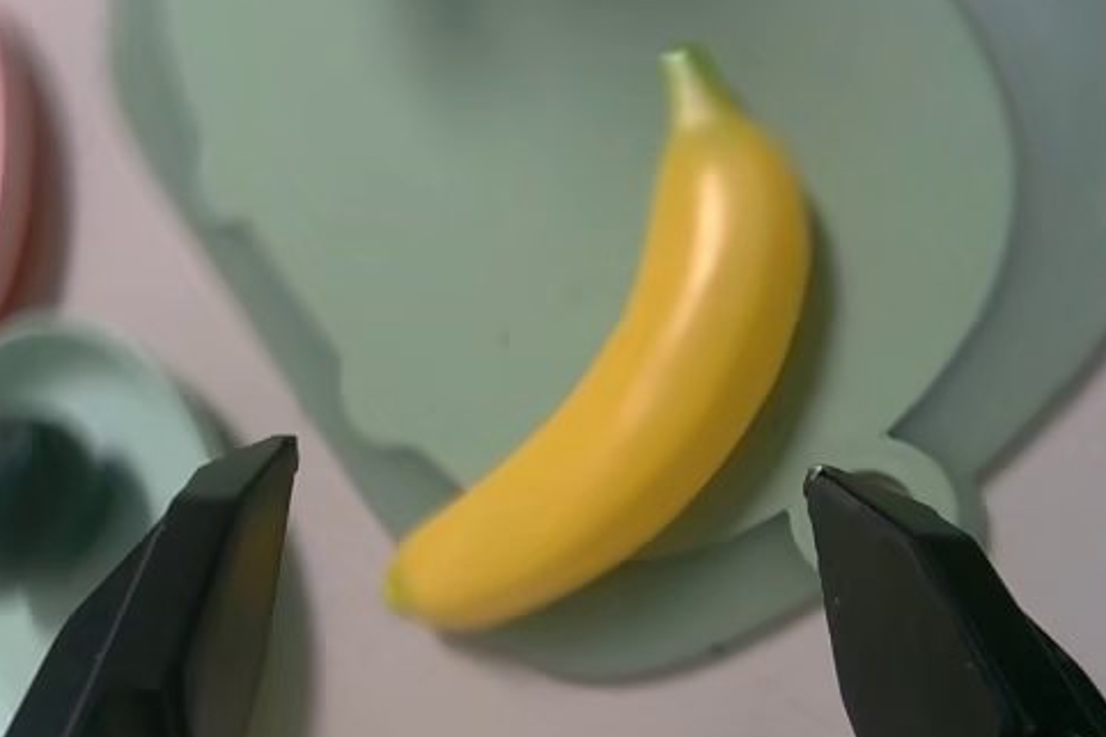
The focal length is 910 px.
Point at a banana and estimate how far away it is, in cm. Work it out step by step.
Location: (673, 386)
Endpoints: (502, 621), (764, 134)
Size in pixels = sqrt((764 - 502)**2 + (621 - 134)**2) = 553 px
Actual size ~ 12.2 cm
Distance from the camera = focal length * actual size / size in pixels = 910 * 12.2 / 553 = 20.1 cm
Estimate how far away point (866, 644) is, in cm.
10.5
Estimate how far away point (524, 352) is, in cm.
24.0
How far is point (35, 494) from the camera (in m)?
0.296
